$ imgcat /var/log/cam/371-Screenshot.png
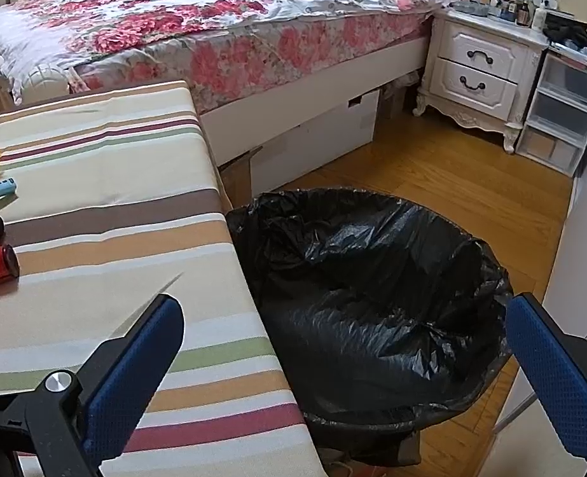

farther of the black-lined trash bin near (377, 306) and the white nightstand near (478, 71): The white nightstand.
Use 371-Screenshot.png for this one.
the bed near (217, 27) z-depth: 78.0 cm.
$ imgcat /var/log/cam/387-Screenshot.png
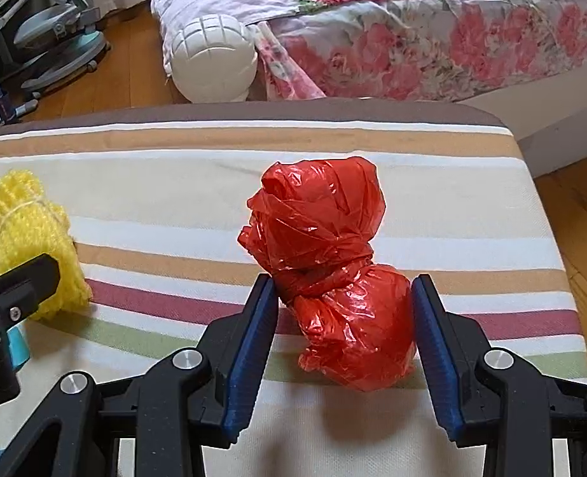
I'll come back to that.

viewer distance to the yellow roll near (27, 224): 15.0 cm.
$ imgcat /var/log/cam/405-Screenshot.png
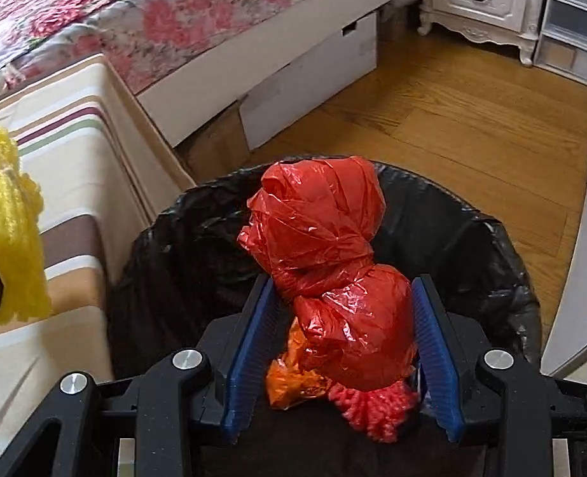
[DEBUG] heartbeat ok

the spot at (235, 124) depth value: 102.8 cm.
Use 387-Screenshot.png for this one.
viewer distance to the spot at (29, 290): 13.0 cm.
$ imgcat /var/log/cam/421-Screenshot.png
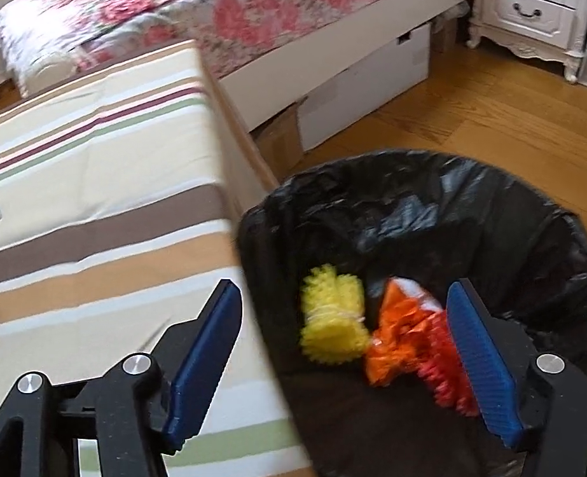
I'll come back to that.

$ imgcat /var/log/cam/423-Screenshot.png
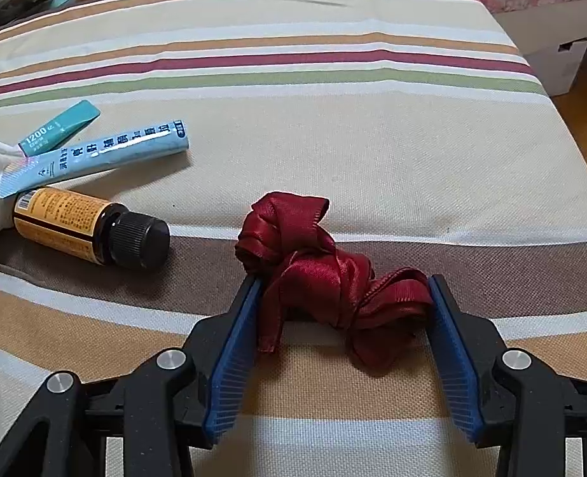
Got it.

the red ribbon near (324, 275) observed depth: 10.8 cm.
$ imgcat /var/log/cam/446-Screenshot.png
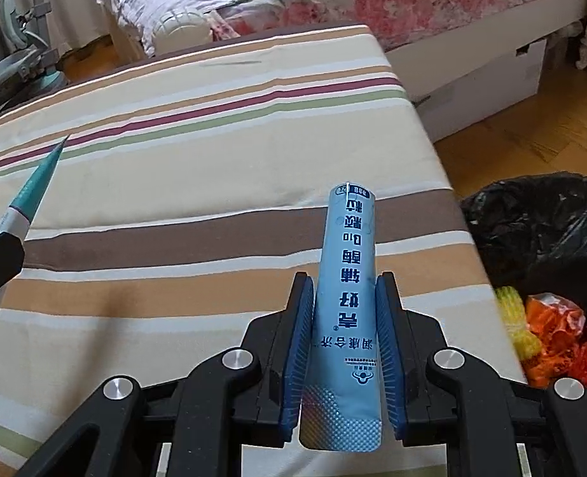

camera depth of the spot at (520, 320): 27.8 cm.
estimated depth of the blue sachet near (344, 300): 11.3 cm.
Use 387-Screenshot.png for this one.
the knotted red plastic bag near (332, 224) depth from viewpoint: 11.4 cm.
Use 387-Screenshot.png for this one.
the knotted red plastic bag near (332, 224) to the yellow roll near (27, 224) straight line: 14.0 cm.
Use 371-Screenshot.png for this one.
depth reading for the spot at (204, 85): 83.0 cm.
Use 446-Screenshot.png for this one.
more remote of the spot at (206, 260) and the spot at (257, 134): The spot at (257, 134).
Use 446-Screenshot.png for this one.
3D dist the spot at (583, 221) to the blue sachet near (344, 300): 28.2 cm.
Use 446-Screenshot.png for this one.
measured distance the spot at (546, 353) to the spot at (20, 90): 252.3 cm.
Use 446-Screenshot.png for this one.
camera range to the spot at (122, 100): 34.6 cm.
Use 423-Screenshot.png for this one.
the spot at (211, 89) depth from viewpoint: 19.2 cm.
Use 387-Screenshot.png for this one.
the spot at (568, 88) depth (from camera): 67.5 cm.
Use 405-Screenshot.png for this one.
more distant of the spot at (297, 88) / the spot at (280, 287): The spot at (297, 88).
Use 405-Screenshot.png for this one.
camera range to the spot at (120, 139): 31.8 cm.
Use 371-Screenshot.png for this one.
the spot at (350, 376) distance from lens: 36.6 cm.
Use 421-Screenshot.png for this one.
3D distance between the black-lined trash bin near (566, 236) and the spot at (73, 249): 33.7 cm.
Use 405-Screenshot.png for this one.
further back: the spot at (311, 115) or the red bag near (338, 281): The spot at (311, 115).
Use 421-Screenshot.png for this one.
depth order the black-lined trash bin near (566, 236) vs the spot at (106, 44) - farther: The spot at (106, 44).
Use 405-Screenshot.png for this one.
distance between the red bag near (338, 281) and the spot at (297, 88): 113.7 cm.
